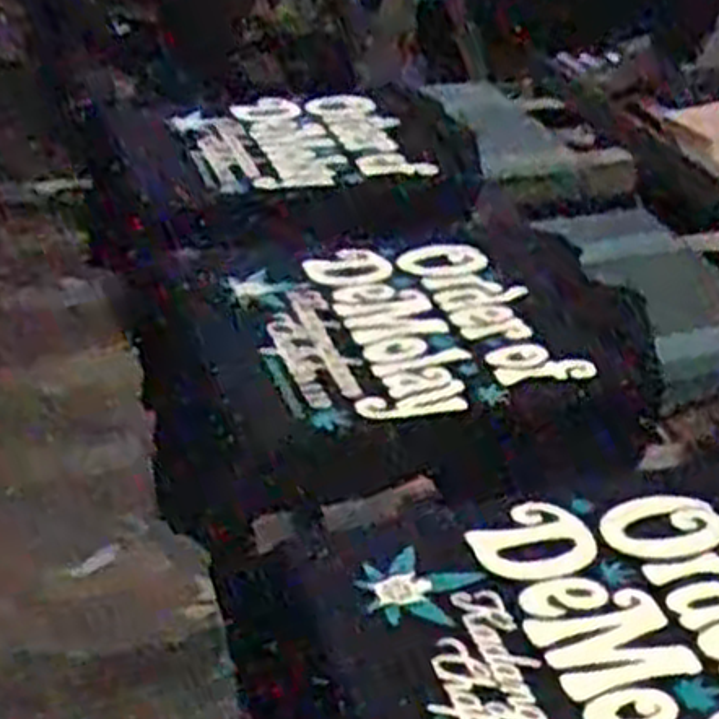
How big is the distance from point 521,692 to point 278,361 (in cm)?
52.1

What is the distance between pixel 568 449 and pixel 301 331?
31.2cm

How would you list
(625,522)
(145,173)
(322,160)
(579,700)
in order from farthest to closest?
1. (322,160)
2. (145,173)
3. (625,522)
4. (579,700)

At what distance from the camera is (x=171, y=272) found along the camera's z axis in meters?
1.43

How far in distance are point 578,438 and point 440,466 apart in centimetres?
15.0

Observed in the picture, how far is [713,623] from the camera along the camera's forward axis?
90.1cm

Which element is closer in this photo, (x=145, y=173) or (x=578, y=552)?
(x=578, y=552)

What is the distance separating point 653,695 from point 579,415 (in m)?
0.49

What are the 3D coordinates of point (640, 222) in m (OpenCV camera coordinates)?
(0.343, -0.167, 1.527)

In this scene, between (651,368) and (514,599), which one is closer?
(514,599)

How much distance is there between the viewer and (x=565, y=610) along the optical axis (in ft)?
3.03

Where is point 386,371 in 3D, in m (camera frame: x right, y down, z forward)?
(0.028, 0.013, 1.285)

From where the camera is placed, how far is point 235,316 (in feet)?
4.78

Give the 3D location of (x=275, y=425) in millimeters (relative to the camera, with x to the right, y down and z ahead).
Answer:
(-84, 67, 1245)

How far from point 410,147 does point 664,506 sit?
2.839 feet

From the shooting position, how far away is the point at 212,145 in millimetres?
1899

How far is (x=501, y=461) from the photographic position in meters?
1.30

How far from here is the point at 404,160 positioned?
1.84 m

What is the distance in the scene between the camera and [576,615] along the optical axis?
915 mm

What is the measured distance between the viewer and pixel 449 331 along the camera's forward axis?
1376 mm

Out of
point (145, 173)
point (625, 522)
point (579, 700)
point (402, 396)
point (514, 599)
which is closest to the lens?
point (579, 700)

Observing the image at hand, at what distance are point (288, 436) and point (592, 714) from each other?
50.8cm

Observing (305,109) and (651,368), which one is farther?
(305,109)
